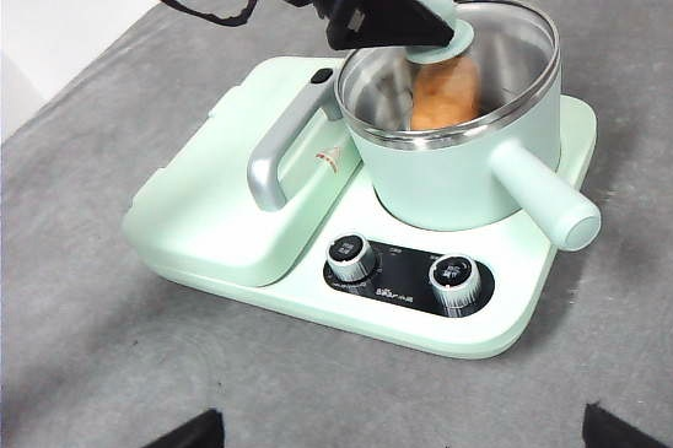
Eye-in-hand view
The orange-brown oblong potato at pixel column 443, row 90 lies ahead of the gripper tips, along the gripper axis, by 30.0 centimetres.
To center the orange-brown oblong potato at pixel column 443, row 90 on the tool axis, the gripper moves 2.8 centimetres to the right and 6.4 centimetres up.
